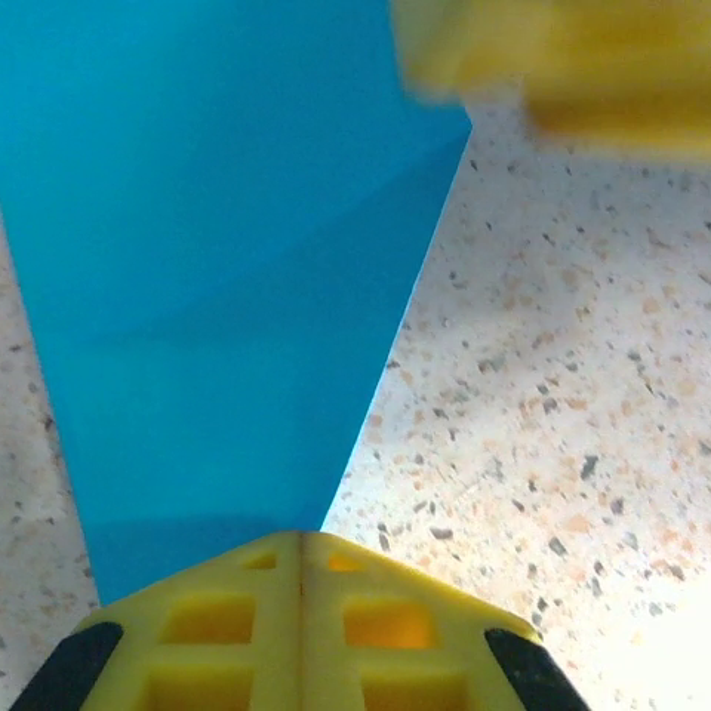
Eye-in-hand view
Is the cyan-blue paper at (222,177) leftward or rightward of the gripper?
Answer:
left
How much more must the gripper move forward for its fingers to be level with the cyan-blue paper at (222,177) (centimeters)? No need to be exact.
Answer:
approximately 8 centimeters
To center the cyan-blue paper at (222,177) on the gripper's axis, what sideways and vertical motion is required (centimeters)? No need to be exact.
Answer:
2 centimeters to the left / 5 centimeters up
